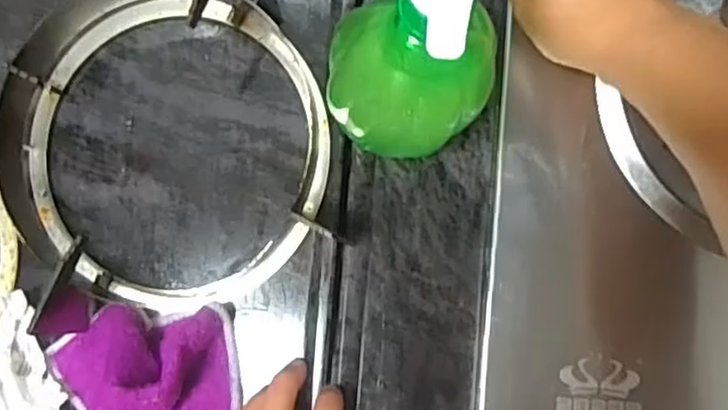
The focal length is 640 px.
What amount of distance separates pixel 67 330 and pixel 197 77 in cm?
18.7

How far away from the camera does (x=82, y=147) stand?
416 millimetres

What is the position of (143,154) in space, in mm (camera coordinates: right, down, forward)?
(-145, -32, 412)

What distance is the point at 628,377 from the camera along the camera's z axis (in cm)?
37.3

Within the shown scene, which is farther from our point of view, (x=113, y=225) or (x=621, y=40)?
(x=113, y=225)

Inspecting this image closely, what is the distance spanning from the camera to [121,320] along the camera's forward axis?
1.221 ft

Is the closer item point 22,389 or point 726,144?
point 726,144

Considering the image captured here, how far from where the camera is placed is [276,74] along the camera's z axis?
413 mm

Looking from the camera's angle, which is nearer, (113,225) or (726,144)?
(726,144)

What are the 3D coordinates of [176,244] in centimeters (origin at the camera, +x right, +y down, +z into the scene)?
(-12.3, 2.7, 40.7)

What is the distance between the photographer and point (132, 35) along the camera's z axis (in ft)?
1.391

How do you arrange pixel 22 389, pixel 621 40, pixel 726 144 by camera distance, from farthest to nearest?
pixel 22 389, pixel 621 40, pixel 726 144

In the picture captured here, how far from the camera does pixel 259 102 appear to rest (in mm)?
413

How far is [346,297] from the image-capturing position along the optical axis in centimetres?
39.8

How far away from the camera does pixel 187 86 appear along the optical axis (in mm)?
416

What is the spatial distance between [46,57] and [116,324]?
172mm

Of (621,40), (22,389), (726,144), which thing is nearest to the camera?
(726,144)

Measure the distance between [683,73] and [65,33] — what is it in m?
0.341

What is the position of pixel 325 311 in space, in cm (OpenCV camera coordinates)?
(-2.5, 6.7, 39.7)

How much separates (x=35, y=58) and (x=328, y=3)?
0.606ft

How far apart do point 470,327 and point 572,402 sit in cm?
7.0

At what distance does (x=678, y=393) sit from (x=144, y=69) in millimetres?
438

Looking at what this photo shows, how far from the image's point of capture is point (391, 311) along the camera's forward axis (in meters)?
0.399
